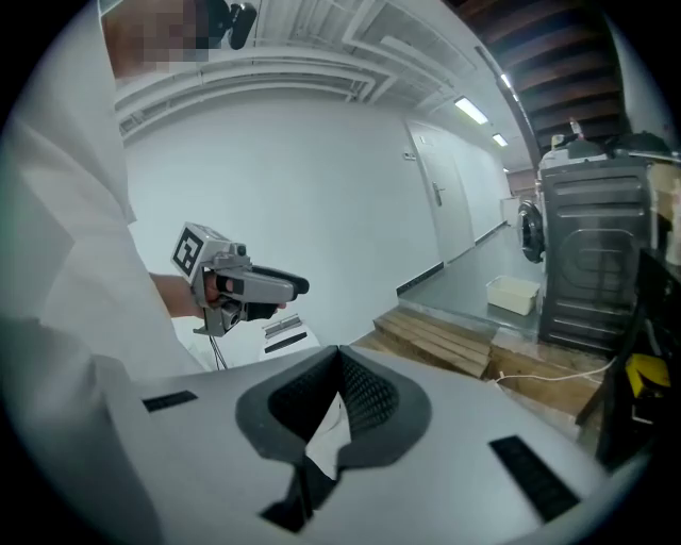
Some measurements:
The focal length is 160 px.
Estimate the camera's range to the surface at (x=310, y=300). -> 1264 mm
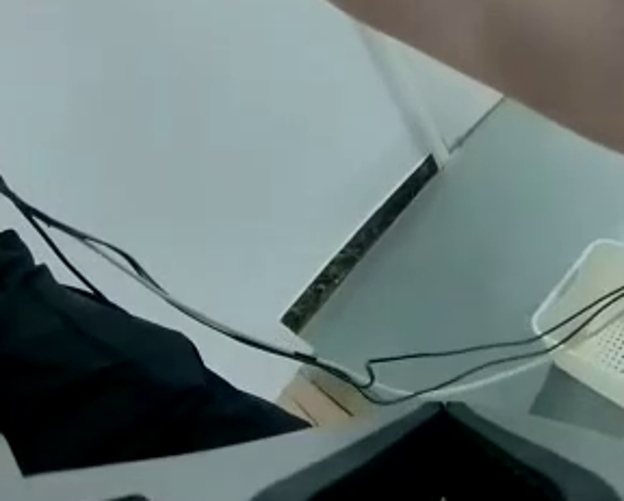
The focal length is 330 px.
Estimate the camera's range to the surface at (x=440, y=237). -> 1015 mm
